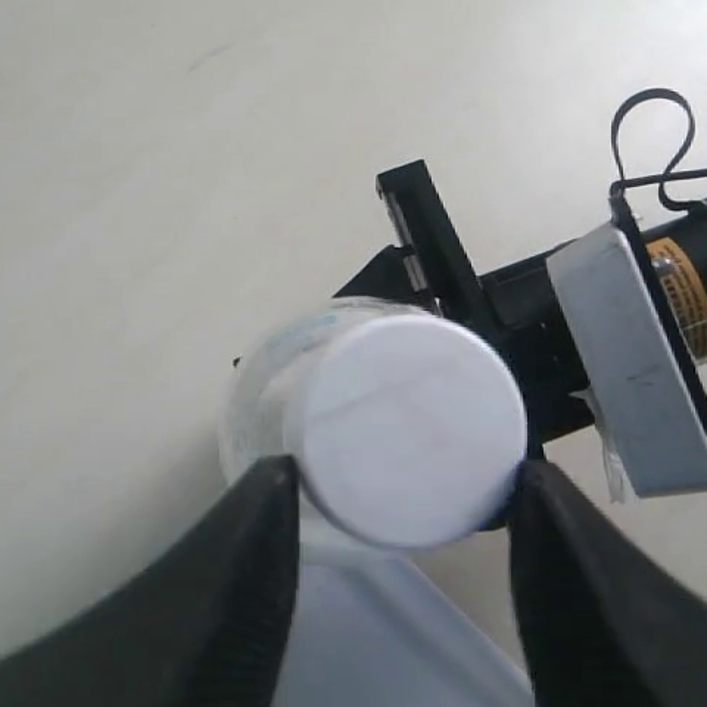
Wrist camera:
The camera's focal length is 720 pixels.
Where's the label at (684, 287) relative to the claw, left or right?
right
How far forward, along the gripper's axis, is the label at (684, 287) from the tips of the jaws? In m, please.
0.126 meters
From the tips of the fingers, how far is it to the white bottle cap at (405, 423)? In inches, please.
0.7 inches
